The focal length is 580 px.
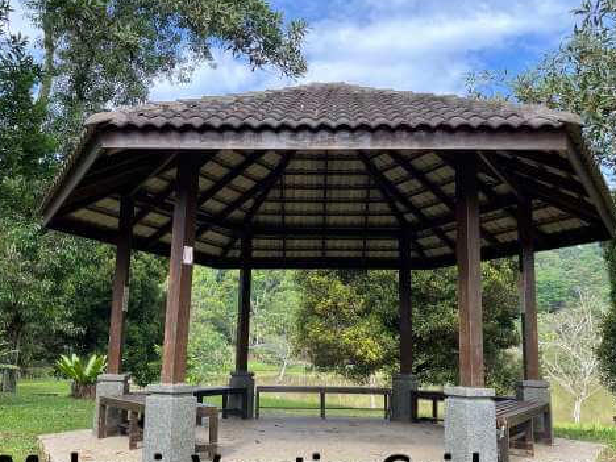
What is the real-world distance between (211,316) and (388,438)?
95.8 ft

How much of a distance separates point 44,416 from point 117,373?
3.90 m

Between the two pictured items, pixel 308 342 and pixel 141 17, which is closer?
pixel 141 17

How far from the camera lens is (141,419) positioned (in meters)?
7.81

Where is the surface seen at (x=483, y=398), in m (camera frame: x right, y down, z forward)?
(1.67, 1.59, 5.55)

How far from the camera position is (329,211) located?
10238 mm

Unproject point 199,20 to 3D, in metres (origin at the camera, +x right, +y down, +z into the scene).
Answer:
(-2.34, -4.53, 12.62)

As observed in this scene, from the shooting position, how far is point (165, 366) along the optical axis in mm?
5692

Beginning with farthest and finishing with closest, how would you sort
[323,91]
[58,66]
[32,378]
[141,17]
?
[32,378]
[58,66]
[141,17]
[323,91]

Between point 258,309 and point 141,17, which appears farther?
point 258,309

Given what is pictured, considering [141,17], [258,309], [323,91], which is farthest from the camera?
[258,309]

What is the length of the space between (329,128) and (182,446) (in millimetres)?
3306

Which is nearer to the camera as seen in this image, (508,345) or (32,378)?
(508,345)

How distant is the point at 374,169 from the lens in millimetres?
8706

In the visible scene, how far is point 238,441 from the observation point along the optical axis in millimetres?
7238

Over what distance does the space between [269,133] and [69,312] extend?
14603mm

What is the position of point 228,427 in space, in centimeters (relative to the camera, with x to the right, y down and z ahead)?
(-119, 293, 866)

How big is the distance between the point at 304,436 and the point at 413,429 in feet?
6.43

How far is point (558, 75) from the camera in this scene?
11595mm

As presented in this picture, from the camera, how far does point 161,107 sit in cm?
586

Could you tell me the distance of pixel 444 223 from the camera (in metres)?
9.79

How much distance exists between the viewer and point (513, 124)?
16.6 feet

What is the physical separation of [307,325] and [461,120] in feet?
47.3
